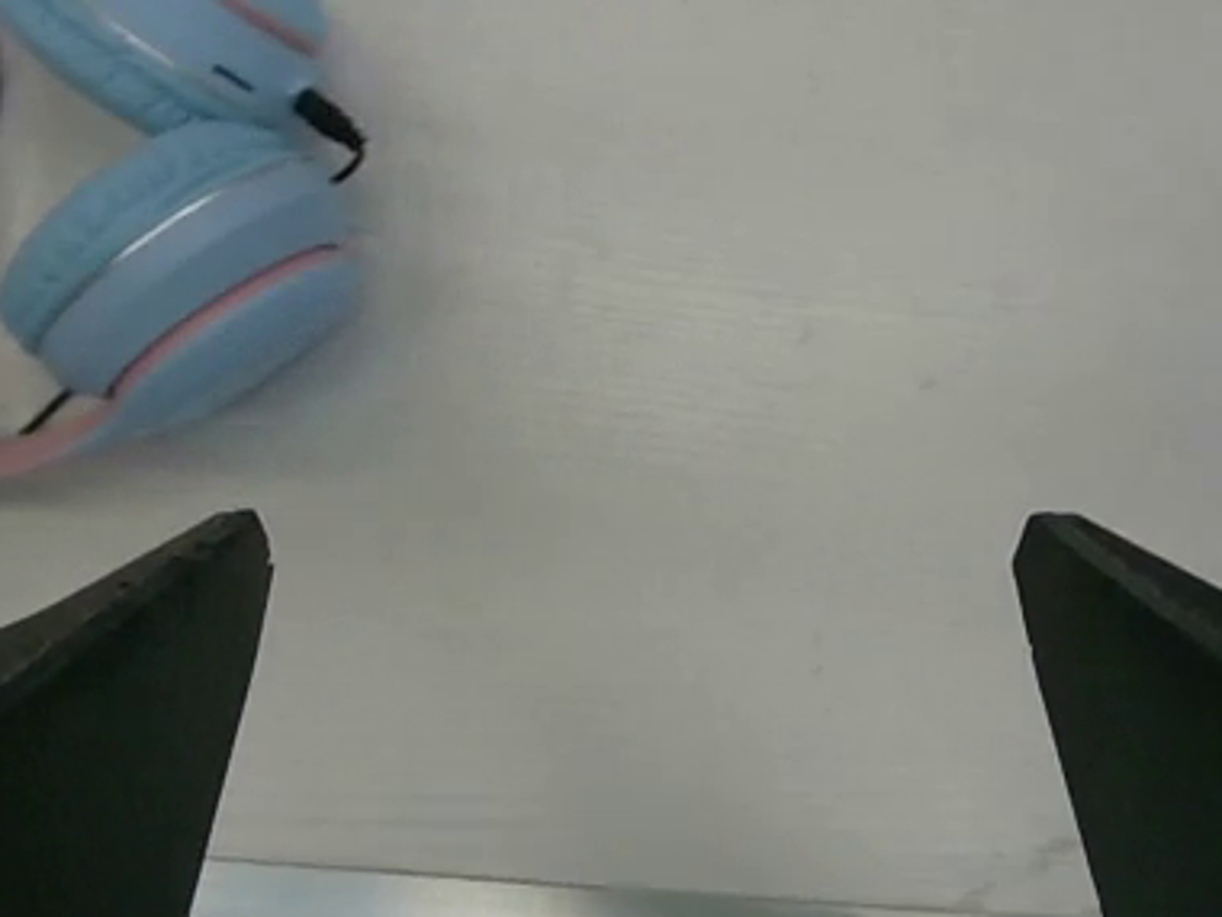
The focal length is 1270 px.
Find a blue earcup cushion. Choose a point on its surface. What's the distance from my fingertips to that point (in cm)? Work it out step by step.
Where the fingertips would meet: pixel (635, 529), depth ≈ 14.9 cm
Blue earcup cushion: pixel (197, 159), depth ≈ 29.1 cm
Forward = object depth - fingertip depth = 29.1 - 14.9 = 14.2 cm
Right of the fingertips ≈ -10.3 cm
Down from the fingertips ≈ -6.3 cm
Total distance = √(forward² + right² + down²) = √(14.2² + (-10.3)² + (-6.3)²) = 18.6 cm
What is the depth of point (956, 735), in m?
0.360
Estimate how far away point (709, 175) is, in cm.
38.4
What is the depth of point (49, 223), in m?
0.283
